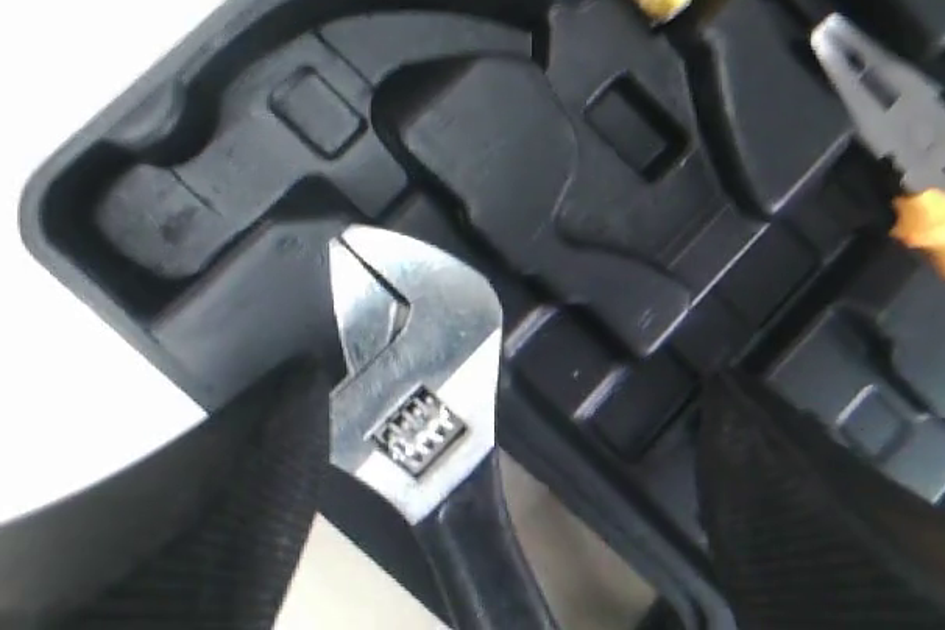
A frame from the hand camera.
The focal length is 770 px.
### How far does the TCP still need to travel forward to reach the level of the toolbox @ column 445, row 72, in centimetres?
Approximately 8.8 cm.

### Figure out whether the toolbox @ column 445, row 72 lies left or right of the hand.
Left.

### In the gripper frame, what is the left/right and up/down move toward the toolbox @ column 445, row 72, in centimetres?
1.3 cm left and 4.3 cm up.

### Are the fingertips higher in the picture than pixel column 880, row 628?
Yes.

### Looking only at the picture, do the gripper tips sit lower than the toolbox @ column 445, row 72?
Yes.

